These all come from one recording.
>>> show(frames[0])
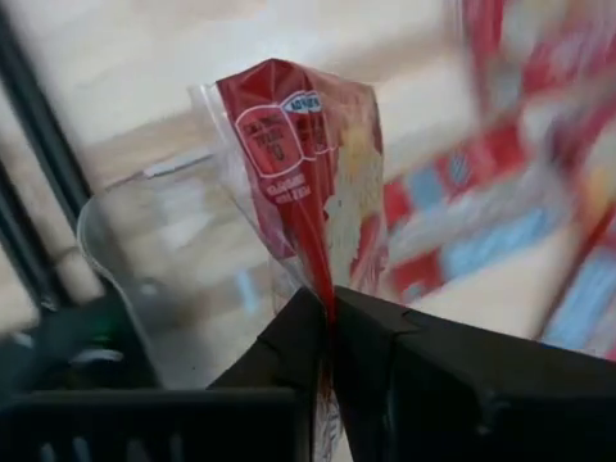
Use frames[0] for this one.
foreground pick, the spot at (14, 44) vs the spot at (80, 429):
the spot at (80, 429)
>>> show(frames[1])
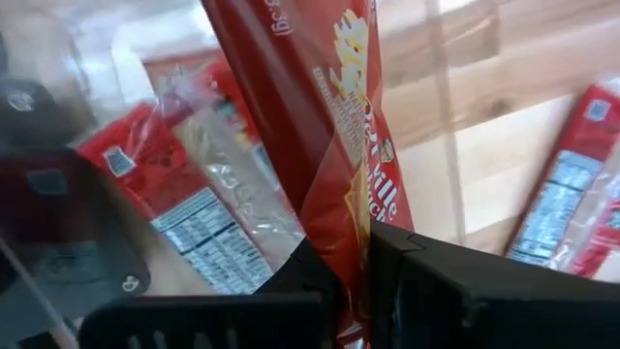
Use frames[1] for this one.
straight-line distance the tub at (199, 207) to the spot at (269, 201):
1.6 inches
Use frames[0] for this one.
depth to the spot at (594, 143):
15.3 inches
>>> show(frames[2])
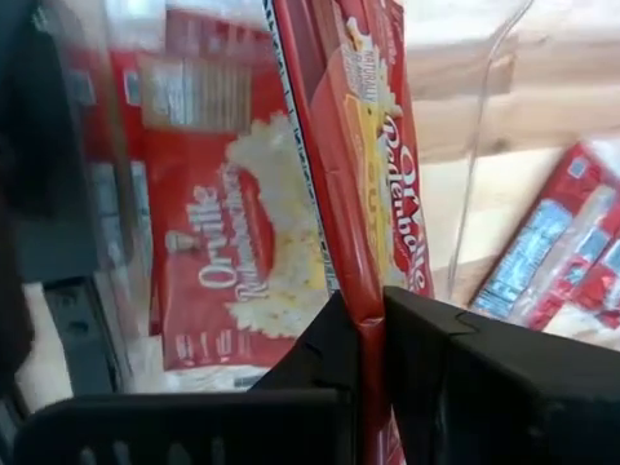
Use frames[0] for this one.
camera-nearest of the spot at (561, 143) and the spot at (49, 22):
the spot at (49, 22)
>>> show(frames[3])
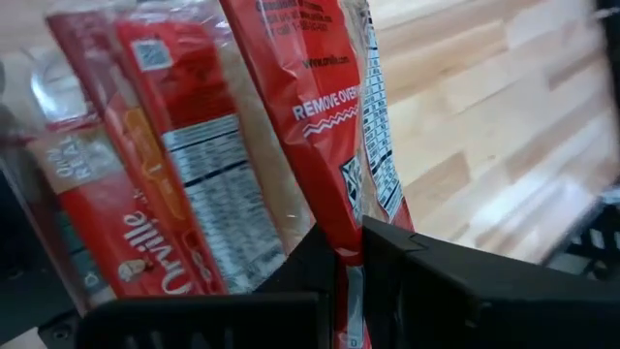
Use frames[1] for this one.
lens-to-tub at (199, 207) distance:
7.1 inches
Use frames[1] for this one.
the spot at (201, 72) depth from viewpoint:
6.5 inches
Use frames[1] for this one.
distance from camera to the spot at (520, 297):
1.4 inches
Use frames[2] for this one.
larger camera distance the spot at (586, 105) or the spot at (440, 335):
the spot at (586, 105)
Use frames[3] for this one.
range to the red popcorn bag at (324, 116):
3.2 inches
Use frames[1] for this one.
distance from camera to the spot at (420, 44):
7.9 inches
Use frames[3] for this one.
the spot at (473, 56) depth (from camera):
17.0 inches
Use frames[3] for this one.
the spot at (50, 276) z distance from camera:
7.9 inches
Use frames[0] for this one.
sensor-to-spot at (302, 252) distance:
4.0 inches
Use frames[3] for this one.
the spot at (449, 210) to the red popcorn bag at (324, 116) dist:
14.8 inches
